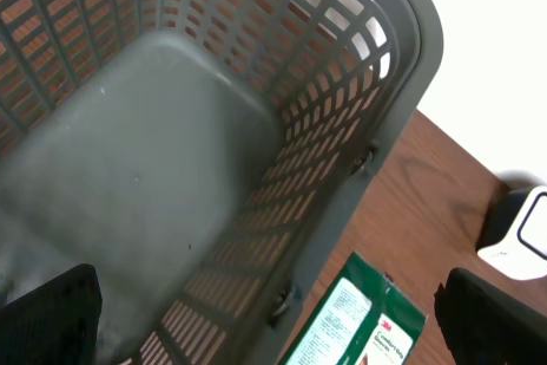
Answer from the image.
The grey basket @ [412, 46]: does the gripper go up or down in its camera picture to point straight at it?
Up.
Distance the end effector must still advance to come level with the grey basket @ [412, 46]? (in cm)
About 21.4cm.
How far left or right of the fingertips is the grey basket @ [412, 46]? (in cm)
Right 10.1cm.
